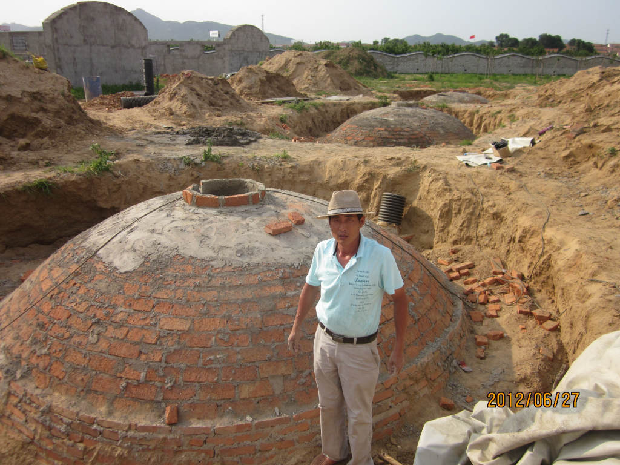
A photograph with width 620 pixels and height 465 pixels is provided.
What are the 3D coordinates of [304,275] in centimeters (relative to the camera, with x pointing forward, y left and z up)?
(357, 4, -36)

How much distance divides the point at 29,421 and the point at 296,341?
2.19m

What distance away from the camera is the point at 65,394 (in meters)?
3.19

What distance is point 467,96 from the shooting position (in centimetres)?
1889

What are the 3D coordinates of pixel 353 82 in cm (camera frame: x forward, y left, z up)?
(2370, -241, 833)

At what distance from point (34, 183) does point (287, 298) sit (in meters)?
5.60

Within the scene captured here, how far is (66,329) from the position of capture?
3383mm

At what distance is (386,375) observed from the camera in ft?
11.5

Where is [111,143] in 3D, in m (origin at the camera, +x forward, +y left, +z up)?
(9.41, 4.38, 1.97)

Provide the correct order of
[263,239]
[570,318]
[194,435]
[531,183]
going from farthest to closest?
[531,183] → [570,318] → [263,239] → [194,435]

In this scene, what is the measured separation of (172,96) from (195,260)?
1144cm

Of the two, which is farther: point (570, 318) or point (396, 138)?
point (396, 138)

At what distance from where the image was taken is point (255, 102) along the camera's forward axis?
1695 centimetres

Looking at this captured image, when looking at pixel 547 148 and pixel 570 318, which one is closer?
pixel 570 318

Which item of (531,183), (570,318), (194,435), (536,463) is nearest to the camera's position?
(536,463)

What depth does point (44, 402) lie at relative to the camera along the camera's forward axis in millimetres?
3193

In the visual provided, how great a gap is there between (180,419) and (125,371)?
554 mm

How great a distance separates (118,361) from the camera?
318cm

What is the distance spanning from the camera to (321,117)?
1672cm

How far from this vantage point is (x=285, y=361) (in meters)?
3.22

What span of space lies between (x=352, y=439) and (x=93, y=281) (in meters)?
2.41

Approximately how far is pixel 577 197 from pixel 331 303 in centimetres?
563
